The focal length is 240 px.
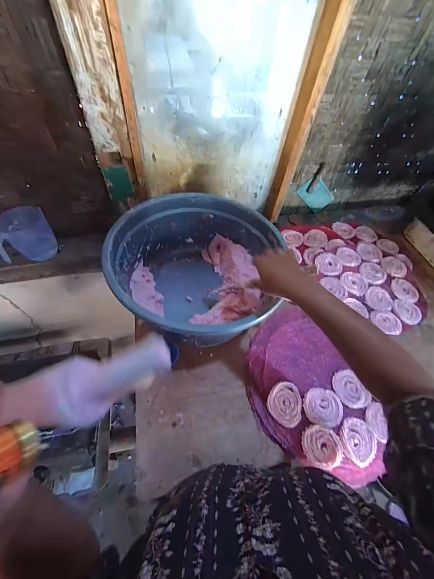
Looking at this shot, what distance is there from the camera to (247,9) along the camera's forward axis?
0.51 meters

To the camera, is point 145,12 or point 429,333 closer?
point 145,12

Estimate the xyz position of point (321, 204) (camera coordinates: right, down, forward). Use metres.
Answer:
(0.442, -0.360, 1.034)

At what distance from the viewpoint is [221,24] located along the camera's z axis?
1.705 ft

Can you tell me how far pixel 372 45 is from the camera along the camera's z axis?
63.6 centimetres

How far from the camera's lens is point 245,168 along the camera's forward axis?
2.674ft

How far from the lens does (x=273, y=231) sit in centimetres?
62.2

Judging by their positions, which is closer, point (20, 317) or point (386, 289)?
point (386, 289)

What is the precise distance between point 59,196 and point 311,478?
96.9cm

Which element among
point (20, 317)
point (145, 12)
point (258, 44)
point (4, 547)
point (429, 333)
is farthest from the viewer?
point (20, 317)

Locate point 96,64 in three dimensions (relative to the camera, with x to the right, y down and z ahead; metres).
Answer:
(-0.241, -0.449, 0.487)

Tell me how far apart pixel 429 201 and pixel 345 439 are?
753 mm

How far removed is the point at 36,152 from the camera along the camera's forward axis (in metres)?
0.68

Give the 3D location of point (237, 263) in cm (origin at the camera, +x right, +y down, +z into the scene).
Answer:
(5.9, -7.5, 69.5)

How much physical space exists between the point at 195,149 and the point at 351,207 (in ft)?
2.40

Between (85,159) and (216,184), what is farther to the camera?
(216,184)

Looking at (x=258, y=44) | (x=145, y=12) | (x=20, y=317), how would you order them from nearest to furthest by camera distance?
(x=145, y=12) < (x=258, y=44) < (x=20, y=317)

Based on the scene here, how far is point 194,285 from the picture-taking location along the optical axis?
0.71 metres

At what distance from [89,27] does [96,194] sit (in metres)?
0.45

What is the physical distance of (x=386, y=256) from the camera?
82.9cm

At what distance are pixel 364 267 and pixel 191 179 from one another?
2.051 ft

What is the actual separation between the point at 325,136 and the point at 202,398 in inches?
35.40

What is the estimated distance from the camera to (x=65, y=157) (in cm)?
69.9
